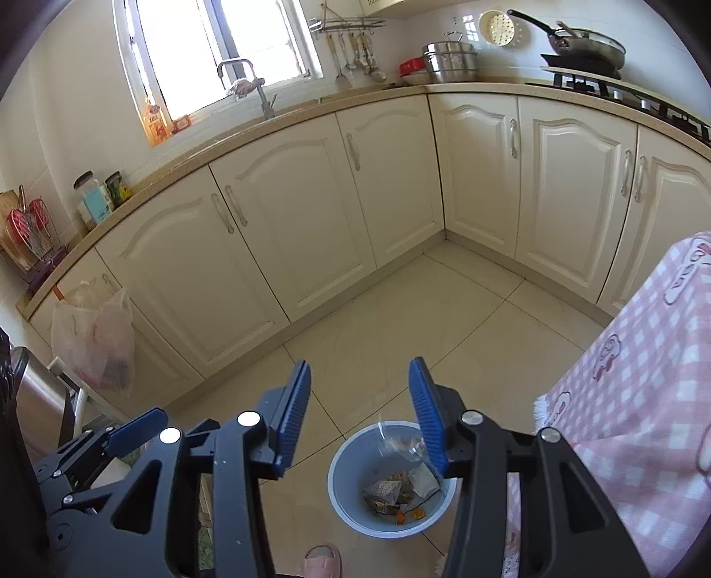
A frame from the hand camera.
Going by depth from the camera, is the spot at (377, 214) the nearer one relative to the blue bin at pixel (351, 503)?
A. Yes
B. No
B.
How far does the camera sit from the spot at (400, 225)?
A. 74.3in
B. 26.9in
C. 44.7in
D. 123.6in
C.
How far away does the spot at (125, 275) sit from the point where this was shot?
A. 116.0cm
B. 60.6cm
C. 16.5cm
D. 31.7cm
B.
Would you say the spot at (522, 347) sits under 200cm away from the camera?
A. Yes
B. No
A.
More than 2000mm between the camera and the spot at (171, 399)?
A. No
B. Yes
A.
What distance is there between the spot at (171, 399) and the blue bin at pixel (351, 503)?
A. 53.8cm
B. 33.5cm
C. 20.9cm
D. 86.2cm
D.
